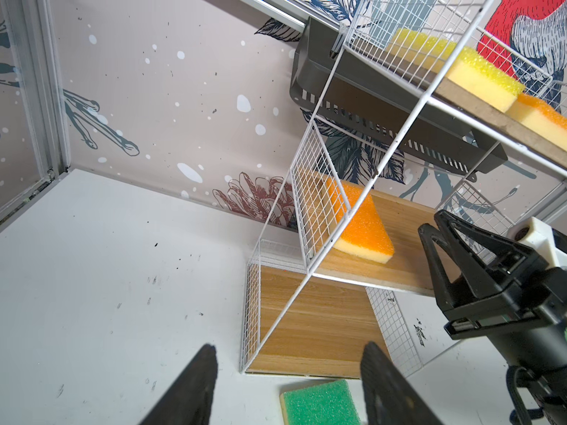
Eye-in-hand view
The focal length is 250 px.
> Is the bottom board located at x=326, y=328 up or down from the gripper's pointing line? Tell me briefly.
Go down.
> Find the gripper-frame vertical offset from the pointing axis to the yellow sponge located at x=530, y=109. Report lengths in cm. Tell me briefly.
Move the gripper 6.8 cm up.
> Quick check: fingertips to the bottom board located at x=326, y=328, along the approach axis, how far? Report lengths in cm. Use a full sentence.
For the fingertips to be even with the bottom board located at x=326, y=328, the arm must advance 27.0 cm.
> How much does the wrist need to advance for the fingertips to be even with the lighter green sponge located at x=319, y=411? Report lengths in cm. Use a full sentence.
Along the gripper's pointing direction, the lighter green sponge located at x=319, y=411 lies ahead of the fingertips by 14.1 cm.
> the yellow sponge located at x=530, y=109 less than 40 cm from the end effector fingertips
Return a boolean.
True
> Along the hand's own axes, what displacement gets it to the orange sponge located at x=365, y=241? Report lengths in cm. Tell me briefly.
It's 8.9 cm right, 6.1 cm down and 16.7 cm forward.
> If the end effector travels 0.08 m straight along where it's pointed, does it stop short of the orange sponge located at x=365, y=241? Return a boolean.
True
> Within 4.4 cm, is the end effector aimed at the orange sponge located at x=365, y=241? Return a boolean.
False
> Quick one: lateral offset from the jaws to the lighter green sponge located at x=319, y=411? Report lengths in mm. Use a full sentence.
Measured sideways from the fingers, the position of the lighter green sponge located at x=319, y=411 is 50 mm right.
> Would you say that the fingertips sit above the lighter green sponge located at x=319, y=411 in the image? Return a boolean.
True.
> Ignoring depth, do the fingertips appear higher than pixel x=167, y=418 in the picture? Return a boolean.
True.
